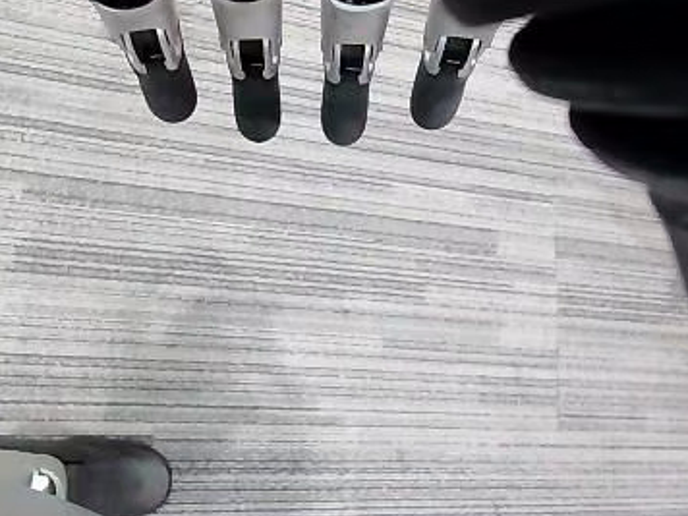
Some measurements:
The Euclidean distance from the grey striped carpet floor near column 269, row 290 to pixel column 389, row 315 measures thirteen centimetres.
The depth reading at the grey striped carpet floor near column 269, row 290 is sixty-one centimetres.
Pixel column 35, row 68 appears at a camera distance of fifty-eight centimetres.
